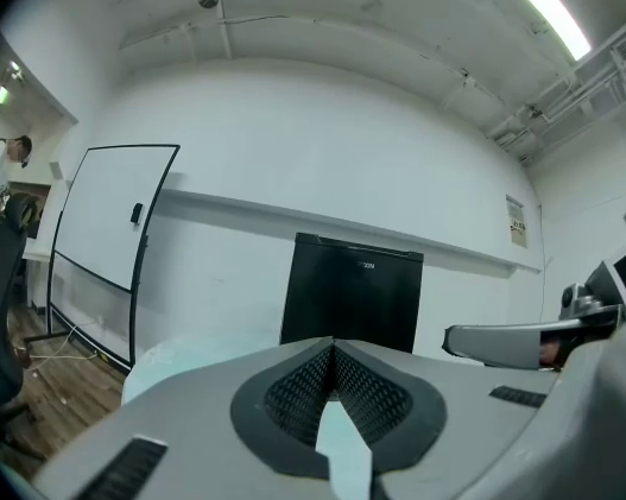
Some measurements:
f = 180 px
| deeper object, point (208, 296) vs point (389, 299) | point (208, 296) |
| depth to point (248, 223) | 115.2 centimeters |
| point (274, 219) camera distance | 116.4 centimeters |
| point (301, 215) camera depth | 110.3 centimeters |
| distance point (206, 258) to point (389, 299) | 111.4 centimeters |
